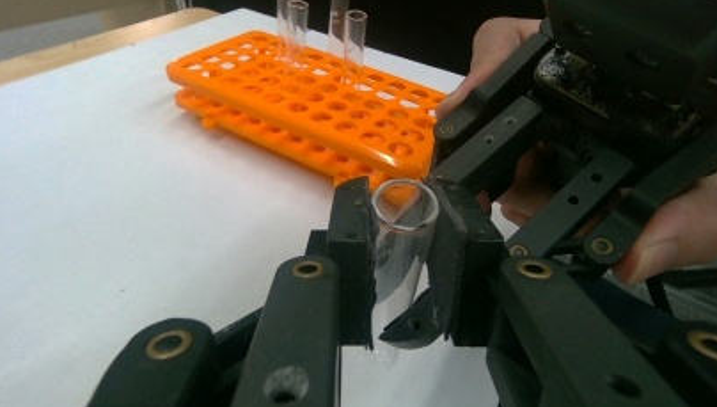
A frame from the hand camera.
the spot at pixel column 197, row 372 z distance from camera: 5.5 cm
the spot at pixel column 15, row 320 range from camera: 20.5 cm
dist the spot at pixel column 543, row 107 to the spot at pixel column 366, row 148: 14.9 cm
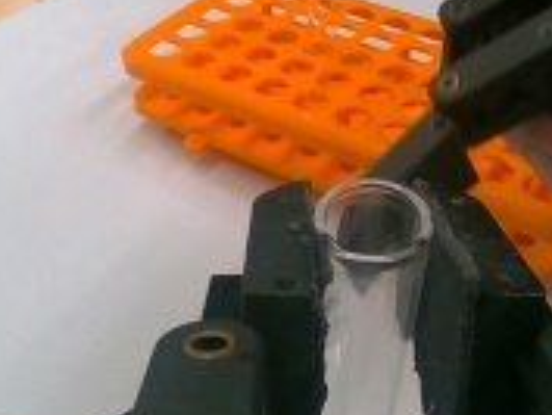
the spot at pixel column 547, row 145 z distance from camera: 15.8 cm
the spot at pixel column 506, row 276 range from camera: 8.0 cm
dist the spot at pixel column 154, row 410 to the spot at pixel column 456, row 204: 5.6 cm
